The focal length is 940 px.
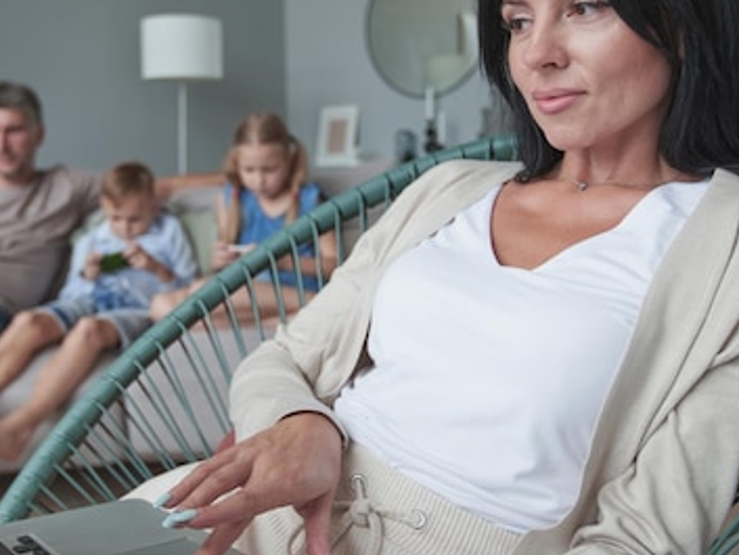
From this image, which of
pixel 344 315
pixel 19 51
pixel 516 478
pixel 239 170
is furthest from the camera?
pixel 19 51

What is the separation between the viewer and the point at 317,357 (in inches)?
40.1

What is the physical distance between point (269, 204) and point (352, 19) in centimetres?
261

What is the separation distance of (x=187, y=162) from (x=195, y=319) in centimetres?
375

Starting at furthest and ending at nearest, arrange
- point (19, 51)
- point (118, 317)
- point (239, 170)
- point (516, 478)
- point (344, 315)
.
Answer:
point (19, 51) > point (239, 170) > point (118, 317) > point (344, 315) > point (516, 478)

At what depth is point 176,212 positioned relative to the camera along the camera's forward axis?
9.80ft

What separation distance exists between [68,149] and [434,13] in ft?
6.45

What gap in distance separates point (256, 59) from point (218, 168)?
665 millimetres

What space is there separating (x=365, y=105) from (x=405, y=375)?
436cm

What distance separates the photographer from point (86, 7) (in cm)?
427

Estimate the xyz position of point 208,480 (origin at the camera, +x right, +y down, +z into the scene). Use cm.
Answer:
(-13, 17, 76)

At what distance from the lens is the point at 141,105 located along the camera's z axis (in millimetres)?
4529

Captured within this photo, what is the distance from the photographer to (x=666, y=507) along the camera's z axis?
0.73 meters

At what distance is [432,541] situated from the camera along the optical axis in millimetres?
815

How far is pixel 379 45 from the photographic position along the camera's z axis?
503cm

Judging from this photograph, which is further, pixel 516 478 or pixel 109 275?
pixel 109 275

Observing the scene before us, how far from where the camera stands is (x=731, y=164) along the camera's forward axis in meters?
0.91

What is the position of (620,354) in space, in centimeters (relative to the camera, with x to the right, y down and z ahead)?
(21, 6, 80)

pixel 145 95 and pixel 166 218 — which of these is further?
pixel 145 95

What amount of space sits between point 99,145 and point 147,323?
2191 mm

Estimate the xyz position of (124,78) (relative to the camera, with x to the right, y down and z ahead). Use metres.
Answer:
(-1.19, -0.97, 4.44)

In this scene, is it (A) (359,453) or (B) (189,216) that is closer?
(A) (359,453)

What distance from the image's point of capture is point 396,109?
5018 millimetres
